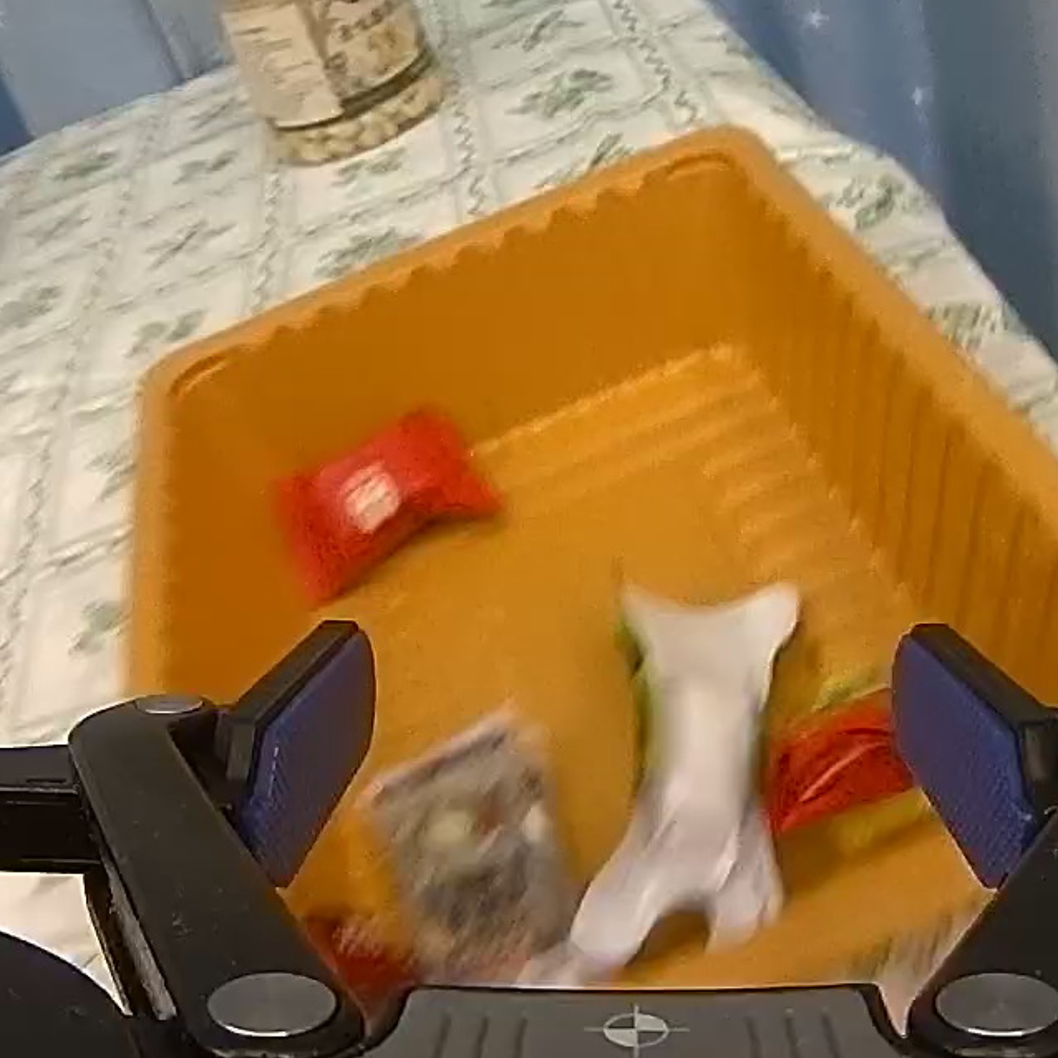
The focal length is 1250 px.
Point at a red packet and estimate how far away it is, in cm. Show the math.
Position in the image: (410, 478)
Endpoints: (291, 547), (467, 455)
Apparent size = √((467 − 291)² + (547 − 455)²) = 199 px
Real size ≈ 6.4 cm
Depth = focal length × real size ÷ apparent size = 1250 × 6.4 ÷ 199 = 40.2 cm
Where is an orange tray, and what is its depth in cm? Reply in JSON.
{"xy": [687, 380], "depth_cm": 41.0}
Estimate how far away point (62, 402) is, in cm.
51.1
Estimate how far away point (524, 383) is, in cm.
40.9
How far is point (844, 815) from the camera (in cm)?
26.0
